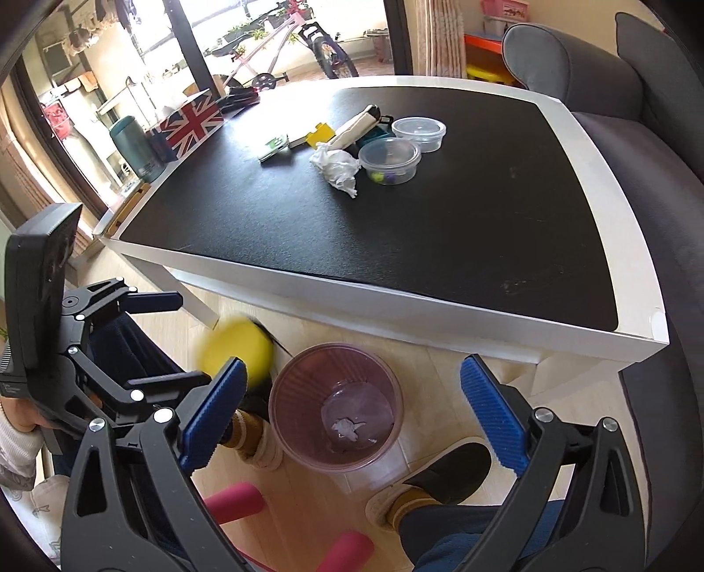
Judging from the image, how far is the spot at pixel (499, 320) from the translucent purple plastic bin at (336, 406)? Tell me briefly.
Best guess: 0.477 metres.
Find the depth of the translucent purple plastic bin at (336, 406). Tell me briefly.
It's about 0.553 metres away.
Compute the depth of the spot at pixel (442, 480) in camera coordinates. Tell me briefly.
I'd estimate 0.379 metres.
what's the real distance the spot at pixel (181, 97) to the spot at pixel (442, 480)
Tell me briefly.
Looks like 0.967 metres.
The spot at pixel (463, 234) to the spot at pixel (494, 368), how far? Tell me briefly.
Somewhere around 0.478 metres.
